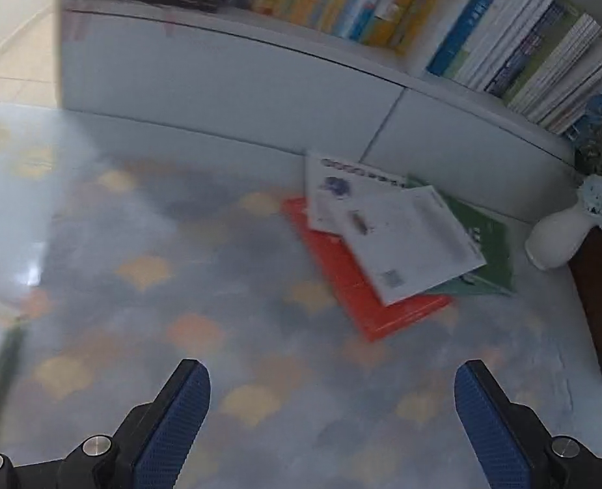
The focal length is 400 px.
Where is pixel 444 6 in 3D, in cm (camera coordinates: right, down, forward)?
(17.9, -31.0, 42.7)

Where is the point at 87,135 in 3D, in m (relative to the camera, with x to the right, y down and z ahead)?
(-0.311, -0.159, 0.509)

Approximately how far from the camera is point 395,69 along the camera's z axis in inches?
19.22

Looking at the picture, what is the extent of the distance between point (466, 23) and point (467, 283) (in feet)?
1.220

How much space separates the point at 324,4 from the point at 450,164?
32.4cm

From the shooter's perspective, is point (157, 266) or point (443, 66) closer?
point (157, 266)

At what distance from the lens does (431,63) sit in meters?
0.508

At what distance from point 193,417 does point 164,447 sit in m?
0.020

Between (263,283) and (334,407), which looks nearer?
(334,407)

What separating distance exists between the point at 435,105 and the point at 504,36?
0.150m

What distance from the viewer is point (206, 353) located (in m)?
0.386

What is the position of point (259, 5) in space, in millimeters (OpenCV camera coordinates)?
(-58, -305, 446)

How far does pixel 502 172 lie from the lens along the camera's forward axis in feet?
2.032

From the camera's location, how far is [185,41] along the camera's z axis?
449mm

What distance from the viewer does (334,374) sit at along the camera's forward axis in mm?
413

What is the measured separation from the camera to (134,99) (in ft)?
1.674

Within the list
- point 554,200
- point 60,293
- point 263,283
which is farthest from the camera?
point 554,200

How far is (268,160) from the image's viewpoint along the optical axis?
1.899 ft

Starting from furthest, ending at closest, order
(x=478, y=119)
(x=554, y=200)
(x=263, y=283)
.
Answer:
(x=554, y=200)
(x=478, y=119)
(x=263, y=283)

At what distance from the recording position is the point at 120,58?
17.91 inches

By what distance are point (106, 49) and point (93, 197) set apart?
19.8 centimetres

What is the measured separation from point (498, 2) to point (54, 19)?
23.06 inches
